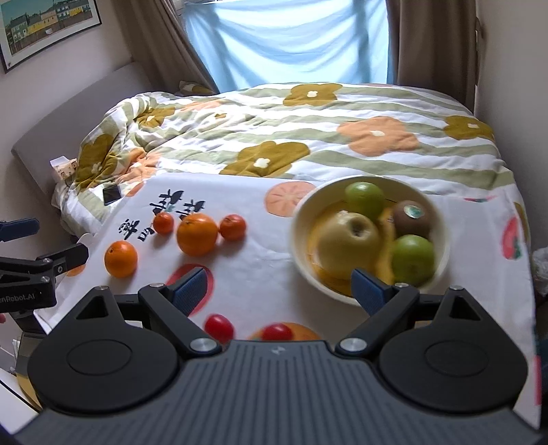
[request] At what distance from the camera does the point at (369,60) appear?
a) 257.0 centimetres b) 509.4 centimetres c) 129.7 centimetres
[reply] c
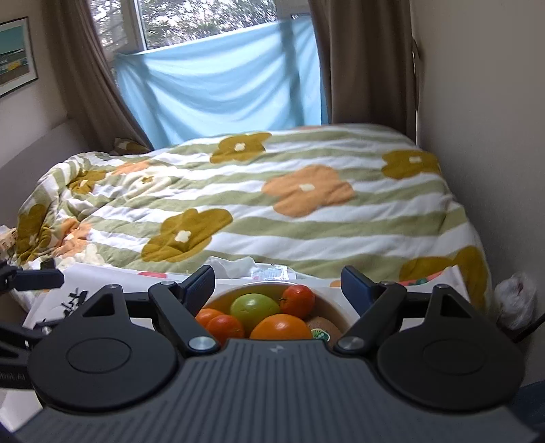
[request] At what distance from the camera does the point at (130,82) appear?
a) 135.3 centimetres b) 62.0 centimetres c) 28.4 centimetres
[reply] a
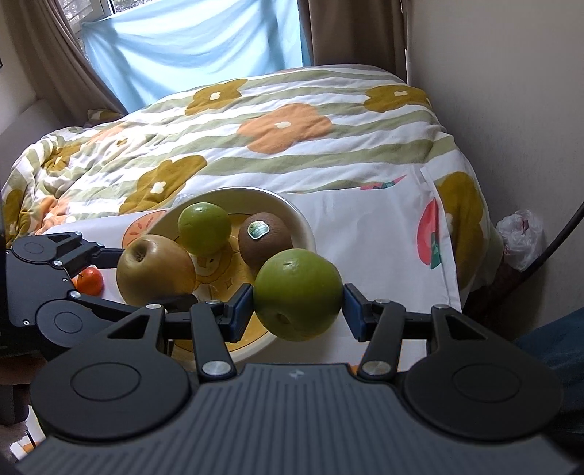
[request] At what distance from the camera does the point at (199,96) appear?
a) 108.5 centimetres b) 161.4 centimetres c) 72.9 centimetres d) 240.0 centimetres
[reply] a
